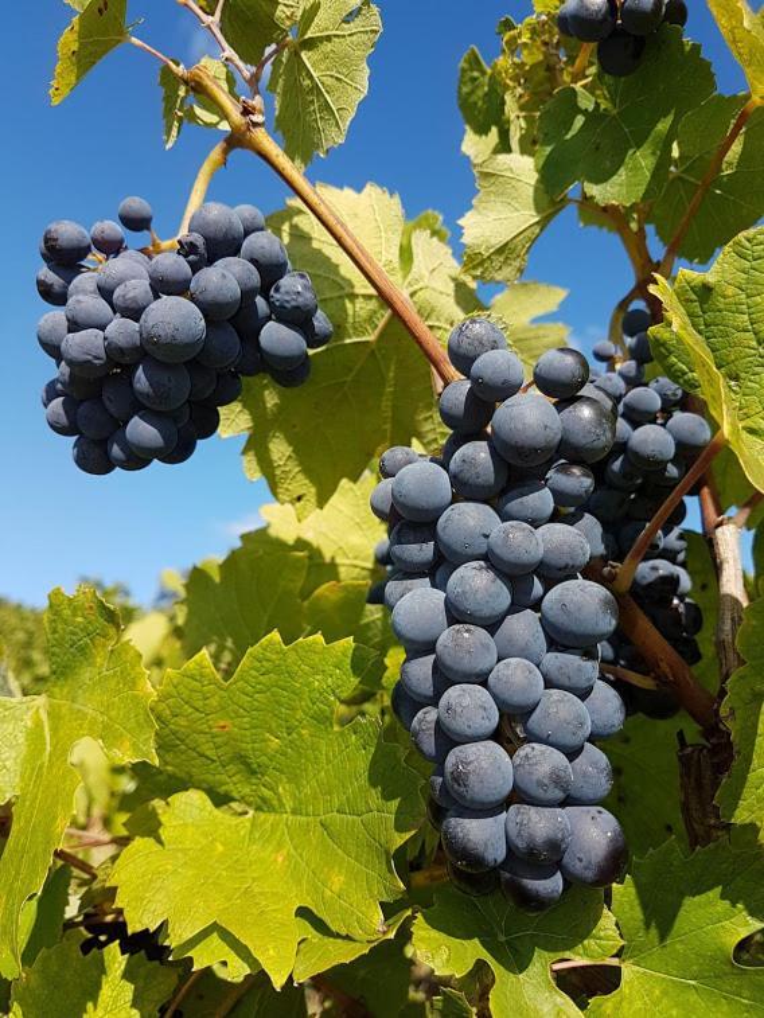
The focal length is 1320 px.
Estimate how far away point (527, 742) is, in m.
0.27
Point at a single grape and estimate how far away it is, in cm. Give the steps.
Location: (593, 847)
Edges: (589, 806), (597, 886)
Apparent size = sqrt((597 - 589)**2 + (886 - 806)**2) = 80 px
Actual size ~ 1.6 cm
Distance = focal length * actual size / apparent size = 1320 * 1.6 / 80 = 26.4 cm
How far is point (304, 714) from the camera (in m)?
0.32
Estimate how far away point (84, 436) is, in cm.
33.4
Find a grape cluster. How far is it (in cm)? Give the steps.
Location: (507, 621)
Edges: (491, 323), (523, 904)
Apparent size = sqrt((523 - 491)**2 + (904 - 323)**2) = 582 px
Actual size ~ 12.0 cm
Distance = focal length * actual size / apparent size = 1320 * 12.0 / 582 = 27.2 cm
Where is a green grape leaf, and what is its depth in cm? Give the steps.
Location: (283, 799)
Edges: (242, 942), (310, 638)
Apparent size = sqrt((310 - 242)**2 + (942 - 638)**2) = 312 px
Actual size ~ 7.4 cm
Distance = focal length * actual size / apparent size = 1320 * 7.4 / 312 = 31.3 cm
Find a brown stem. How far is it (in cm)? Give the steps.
Location: (323, 213)
Edges: (186, 0), (457, 377)
Apparent size = sqrt((457 - 186)**2 + (377 - 0)**2) = 464 px
Actual size ~ 11.3 cm
Distance = focal length * actual size / apparent size = 1320 * 11.3 / 464 = 32.1 cm
